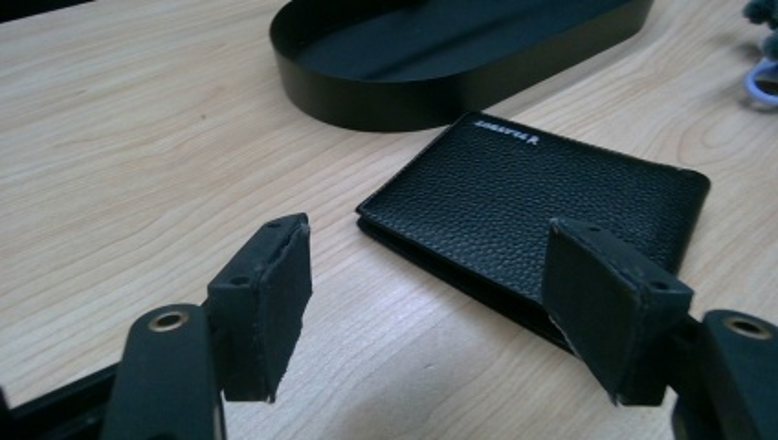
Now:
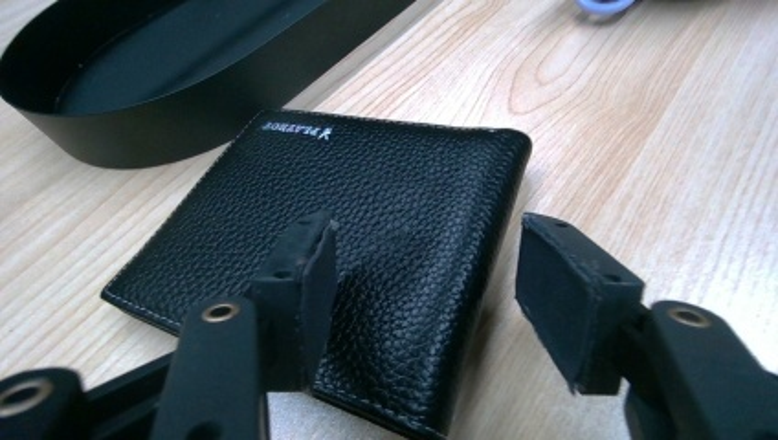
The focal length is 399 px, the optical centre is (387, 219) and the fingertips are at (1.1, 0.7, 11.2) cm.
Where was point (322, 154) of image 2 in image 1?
[532, 154]
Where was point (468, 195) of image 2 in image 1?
[659, 210]
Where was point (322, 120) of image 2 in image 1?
[526, 129]
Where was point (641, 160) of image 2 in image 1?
out of view
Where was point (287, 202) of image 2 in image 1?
[508, 180]
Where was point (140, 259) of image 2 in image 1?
[385, 193]
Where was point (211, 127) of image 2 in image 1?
[418, 113]
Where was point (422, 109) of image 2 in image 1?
[601, 142]
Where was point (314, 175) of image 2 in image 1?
[528, 167]
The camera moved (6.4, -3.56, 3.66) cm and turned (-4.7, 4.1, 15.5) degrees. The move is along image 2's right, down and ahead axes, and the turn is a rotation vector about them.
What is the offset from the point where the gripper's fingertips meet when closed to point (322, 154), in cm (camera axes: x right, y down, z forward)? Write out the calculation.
Same point in image 1: (532, 154)
Lens distortion: small
Without the rotation = (532, 154) rotated by (4.7, -4.1, -15.5) degrees = (477, 89)
Disparity in x = 477 - 322 = 155 px
Pixels from centre = 477 - 387 = 90 px
Depth = (focal length · move right - pixels from centre · move ahead) / disparity = (399 · 6.4 - 90 · 3.66) / 155 = (2553.6 - 329.4) / 155 = 2224.2 / 155 = 14.3 cm
Right of the camera = (x - centre x) · depth / focal length = (322 - 387) · 14.3 / 399 = -2.3 cm
Down from the camera = (y - centre y) · depth / focal length = (154 - 219) · 14.3 / 399 = -2.3 cm
From the fingertips = (right, down, depth) - fingertips = (-2.3, -2.3, 14.3) - (1.1, 0.7, 11.2) = (-3.4, -3.0, 3.1) cm
Would closing now pinch that exact spot? no
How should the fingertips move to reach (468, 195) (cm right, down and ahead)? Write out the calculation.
Same point in image 1: (659, 210)
Lens distortion: small
Without the rotation = (659, 210) rotated by (4.7, -4.1, -15.5) degrees = (606, 112)
Disparity in x = 606 - 468 = 138 px
Pixels from centre = 606 - 387 = 219 px
Depth = (focal length · move right - pixels from centre · move ahead) / disparity = (399 · 6.4 - 219 · 3.66) / 138 = (2553.6 - 801.54) / 138 = 1752.06 / 138 = 12.7 cm
Right of the camera = (x - centre x) · depth / focal length = (468 - 387) · 12.7 / 399 = 2.6 cm
Down from the camera = (y - centre y) · depth / focal length = (195 - 219) · 12.7 / 399 = -0.8 cm
From the fingertips = (right, down, depth) - fingertips = (2.6, -0.8, 12.7) - (1.1, 0.7, 11.2) = (1.5, -1.5, 1.5) cm
Would closing now pinch that exact spot? no
